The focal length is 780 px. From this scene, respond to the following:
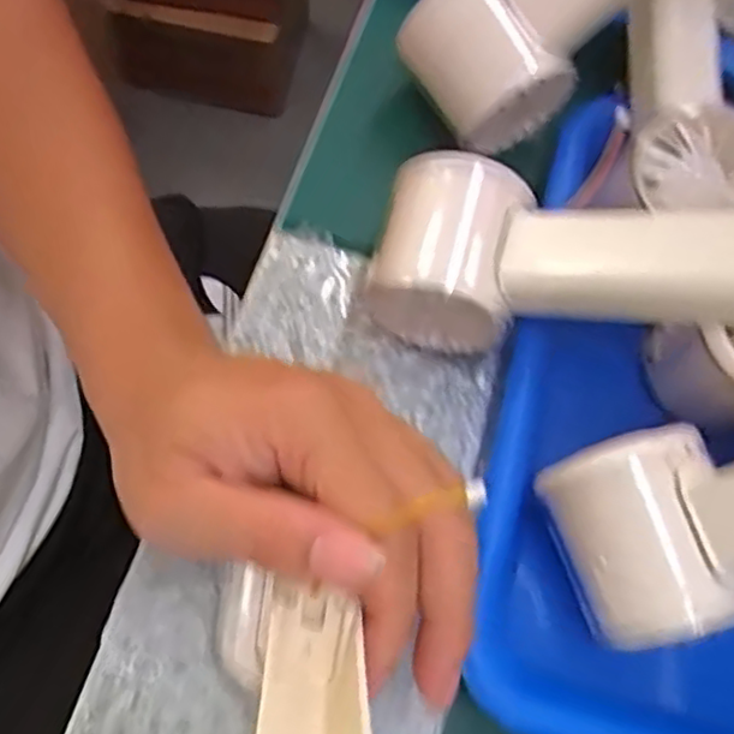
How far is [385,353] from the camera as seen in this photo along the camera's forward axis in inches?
12.72

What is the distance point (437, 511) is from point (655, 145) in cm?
16.2

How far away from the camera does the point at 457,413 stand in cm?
31.9

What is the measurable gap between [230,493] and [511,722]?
4.80 inches

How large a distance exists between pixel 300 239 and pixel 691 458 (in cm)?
17.5

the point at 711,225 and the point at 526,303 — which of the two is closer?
the point at 711,225

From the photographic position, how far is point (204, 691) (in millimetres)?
278

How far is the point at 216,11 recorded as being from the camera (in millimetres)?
984

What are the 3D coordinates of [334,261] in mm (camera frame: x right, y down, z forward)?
(-14, -46, 335)

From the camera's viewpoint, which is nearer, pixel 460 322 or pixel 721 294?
pixel 721 294

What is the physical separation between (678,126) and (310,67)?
3.764ft

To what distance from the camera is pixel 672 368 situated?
311 mm

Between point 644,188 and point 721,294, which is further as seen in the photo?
point 644,188

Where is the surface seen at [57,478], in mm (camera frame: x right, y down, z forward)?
(-166, 60, 409)

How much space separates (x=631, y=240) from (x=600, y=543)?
0.333 ft

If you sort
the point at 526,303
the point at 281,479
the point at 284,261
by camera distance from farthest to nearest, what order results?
the point at 284,261, the point at 526,303, the point at 281,479

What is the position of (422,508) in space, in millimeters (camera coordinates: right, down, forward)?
(15, 39, 224)

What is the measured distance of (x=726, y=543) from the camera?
0.831 ft

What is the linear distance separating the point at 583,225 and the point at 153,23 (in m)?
0.894

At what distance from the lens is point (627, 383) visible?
31.8cm

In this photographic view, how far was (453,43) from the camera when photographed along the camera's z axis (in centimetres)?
33.0

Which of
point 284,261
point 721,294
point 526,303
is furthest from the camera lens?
point 284,261

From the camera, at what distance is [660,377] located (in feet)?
1.037
